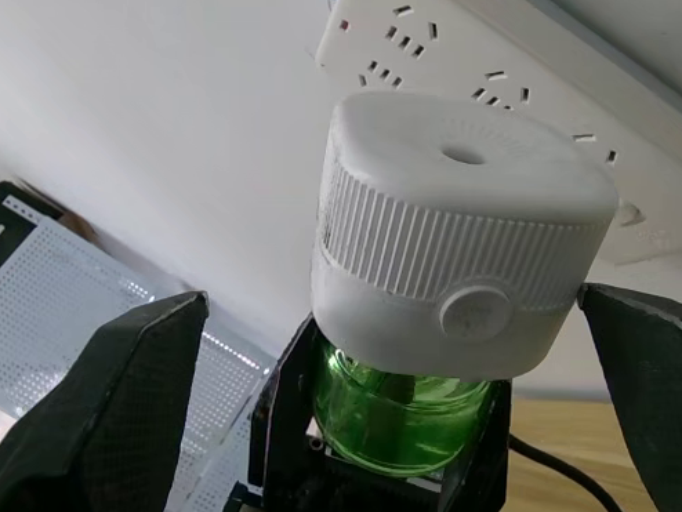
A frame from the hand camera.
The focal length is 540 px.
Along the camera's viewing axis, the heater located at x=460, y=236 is 8.1 centimeters out.
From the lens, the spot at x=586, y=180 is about 9.3 centimeters away.
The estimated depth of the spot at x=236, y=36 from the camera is 32.6 centimeters.
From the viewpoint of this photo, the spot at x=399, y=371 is 9.8 centimeters away.
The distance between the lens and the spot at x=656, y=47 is 18.0 centimeters.
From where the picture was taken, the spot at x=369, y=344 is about 9.6 centimeters away.
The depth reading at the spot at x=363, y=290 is 9.2 centimeters.
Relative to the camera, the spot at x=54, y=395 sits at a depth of 6.8 centimeters.
